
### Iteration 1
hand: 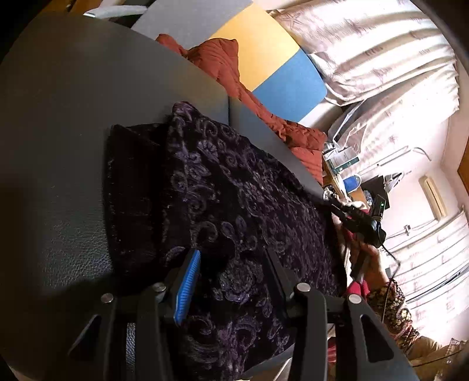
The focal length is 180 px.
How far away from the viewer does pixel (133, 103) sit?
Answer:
17 cm
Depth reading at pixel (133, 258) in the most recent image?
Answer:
11 cm
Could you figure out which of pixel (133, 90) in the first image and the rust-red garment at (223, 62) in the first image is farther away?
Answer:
The rust-red garment at (223, 62) in the first image

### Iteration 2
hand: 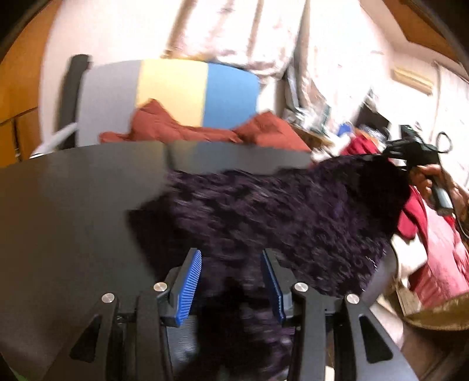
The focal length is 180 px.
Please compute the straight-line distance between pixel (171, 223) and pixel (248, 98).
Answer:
110 cm
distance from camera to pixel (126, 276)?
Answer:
13 cm
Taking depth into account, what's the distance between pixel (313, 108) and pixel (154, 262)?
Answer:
161 cm
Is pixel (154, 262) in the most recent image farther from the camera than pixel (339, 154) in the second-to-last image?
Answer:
No
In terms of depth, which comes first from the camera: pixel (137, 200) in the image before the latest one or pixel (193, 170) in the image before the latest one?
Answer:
Pixel (137, 200) in the image before the latest one

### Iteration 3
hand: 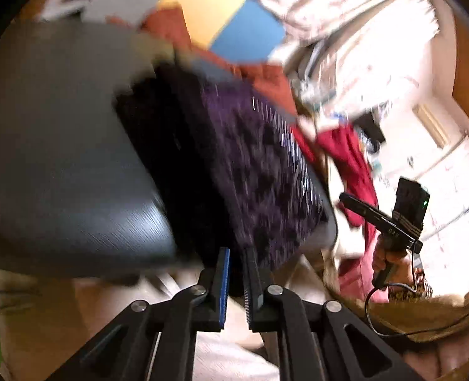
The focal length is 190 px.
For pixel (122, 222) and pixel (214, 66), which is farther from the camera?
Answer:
Pixel (214, 66)
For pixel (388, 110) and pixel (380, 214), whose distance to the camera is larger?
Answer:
Pixel (388, 110)
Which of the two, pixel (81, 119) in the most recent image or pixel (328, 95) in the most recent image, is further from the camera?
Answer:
Pixel (328, 95) in the most recent image
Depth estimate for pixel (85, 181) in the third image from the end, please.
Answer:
11 cm
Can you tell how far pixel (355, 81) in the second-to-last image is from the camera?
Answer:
137 cm
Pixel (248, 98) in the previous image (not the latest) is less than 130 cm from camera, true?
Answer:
Yes
